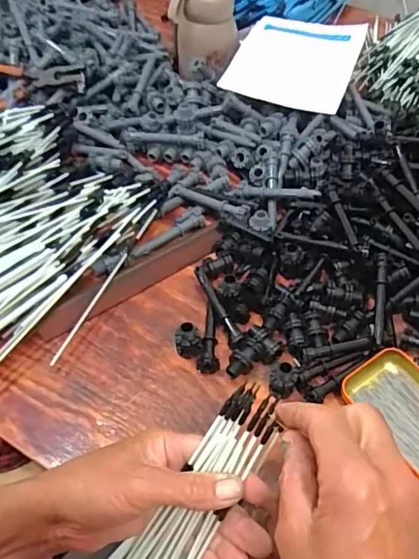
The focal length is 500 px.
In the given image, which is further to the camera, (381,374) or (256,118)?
(256,118)

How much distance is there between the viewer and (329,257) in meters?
0.53

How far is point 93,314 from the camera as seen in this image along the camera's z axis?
0.53 metres

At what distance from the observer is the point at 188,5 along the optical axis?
2.261 ft

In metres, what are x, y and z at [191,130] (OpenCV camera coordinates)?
(-0.019, -0.188, 0.680)

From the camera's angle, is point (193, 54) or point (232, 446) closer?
point (232, 446)

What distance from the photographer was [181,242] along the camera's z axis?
57.9 cm

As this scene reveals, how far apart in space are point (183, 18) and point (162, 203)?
278mm

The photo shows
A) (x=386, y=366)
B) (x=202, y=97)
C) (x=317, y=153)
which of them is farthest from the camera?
(x=202, y=97)

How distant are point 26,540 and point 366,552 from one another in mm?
220

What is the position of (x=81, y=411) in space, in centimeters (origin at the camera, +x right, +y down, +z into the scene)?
(-11.1, 11.9, 45.4)

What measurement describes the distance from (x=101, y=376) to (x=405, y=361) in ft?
0.94

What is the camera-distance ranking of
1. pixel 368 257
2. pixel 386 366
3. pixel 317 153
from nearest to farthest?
pixel 386 366, pixel 368 257, pixel 317 153

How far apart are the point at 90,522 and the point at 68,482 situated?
0.093ft

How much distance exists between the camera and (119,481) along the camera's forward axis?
0.998 ft

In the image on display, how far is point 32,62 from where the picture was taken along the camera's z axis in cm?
76.0

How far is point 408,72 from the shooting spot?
2.480ft

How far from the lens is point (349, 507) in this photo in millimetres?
220

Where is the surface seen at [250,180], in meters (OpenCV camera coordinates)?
(0.053, -0.117, 0.623)

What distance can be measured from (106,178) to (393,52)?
1.697 ft

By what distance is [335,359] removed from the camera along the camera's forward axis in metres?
0.47

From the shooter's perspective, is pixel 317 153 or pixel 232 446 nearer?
pixel 232 446

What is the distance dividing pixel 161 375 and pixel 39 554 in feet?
0.60
